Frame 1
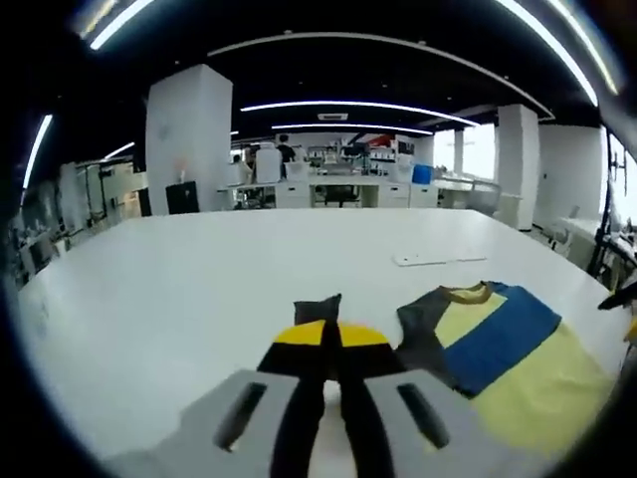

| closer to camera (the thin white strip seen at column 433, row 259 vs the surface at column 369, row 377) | surface at column 369, row 377 |
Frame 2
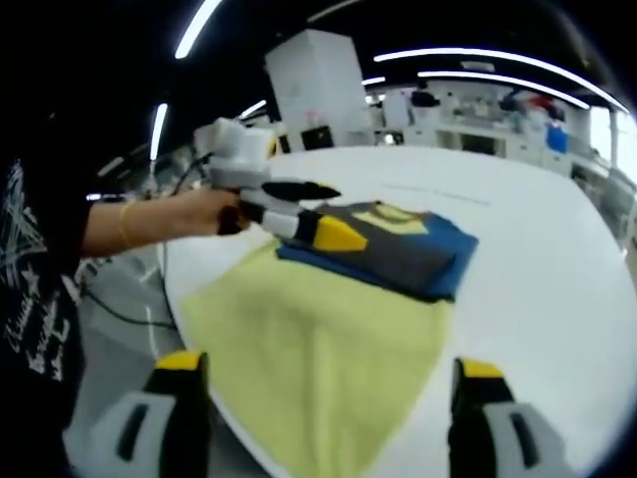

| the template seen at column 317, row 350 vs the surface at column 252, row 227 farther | surface at column 252, row 227 |
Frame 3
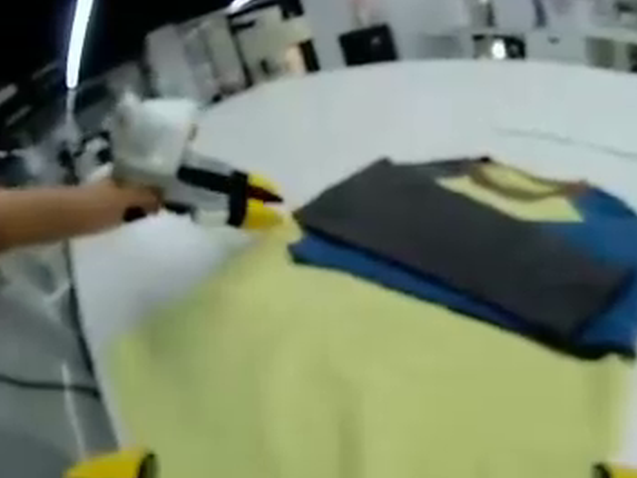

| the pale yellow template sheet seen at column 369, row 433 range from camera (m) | 0.2 |
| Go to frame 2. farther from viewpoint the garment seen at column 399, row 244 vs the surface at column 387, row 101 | surface at column 387, row 101 |
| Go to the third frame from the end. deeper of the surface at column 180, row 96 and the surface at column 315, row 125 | surface at column 315, row 125 |
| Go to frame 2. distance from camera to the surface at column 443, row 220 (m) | 0.3 |
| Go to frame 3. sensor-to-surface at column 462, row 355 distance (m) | 0.2 |
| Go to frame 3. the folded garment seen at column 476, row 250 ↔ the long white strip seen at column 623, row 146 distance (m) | 0.3 |
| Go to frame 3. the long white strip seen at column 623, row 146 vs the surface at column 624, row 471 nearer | surface at column 624, row 471 |
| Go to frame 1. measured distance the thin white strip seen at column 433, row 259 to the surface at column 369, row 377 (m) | 0.5 |
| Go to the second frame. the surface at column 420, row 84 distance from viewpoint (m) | 3.6 |
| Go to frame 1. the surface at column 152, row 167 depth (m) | 2.1 |
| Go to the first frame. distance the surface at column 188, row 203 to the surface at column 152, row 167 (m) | 1.1 |
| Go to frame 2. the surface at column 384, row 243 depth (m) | 0.3 |
